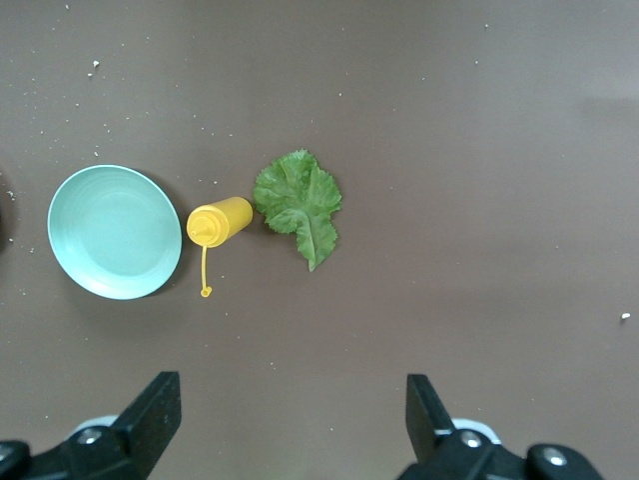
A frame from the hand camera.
Question: Tool tip moves 20 cm along its heading. Still short of the leaf afterwards? Write 1 for yes and 0 for no.
Answer: 1

Question: wrist cam says up or down from the gripper axis for the leaf?
Answer: Up.

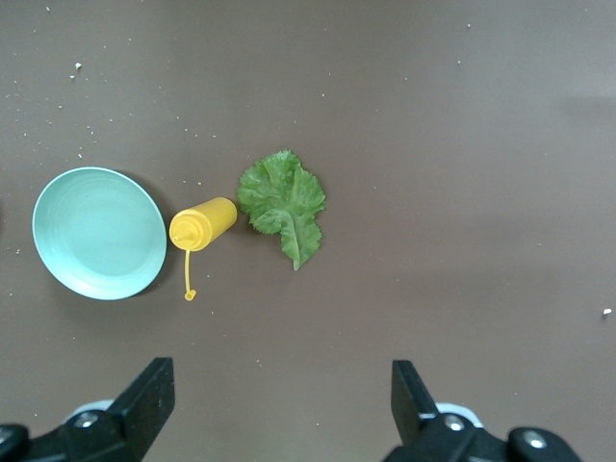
Question: Tool tip moves 20 cm along its heading. Still short of the yellow sauce bottle afterwards? Write 1 for yes and 0 for no.
Answer: 1

Question: wrist cam says up or down from the gripper axis for the yellow sauce bottle?
Answer: Up.

